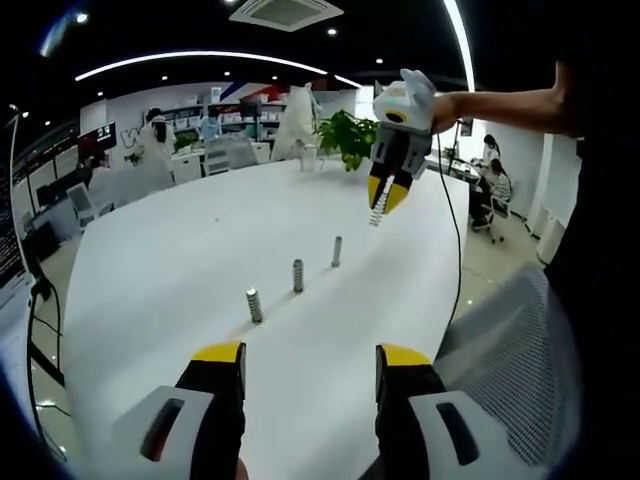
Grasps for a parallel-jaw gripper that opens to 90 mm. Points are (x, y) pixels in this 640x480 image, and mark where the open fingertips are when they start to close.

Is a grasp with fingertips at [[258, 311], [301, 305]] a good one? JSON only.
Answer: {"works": false, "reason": "finger_hits_object"}

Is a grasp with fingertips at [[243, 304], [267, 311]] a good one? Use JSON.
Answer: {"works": true}

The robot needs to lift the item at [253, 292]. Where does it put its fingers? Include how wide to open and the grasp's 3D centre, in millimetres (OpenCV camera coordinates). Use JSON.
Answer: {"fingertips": [[246, 303], [264, 314]], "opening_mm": 33, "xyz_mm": [-79, 78, 265]}

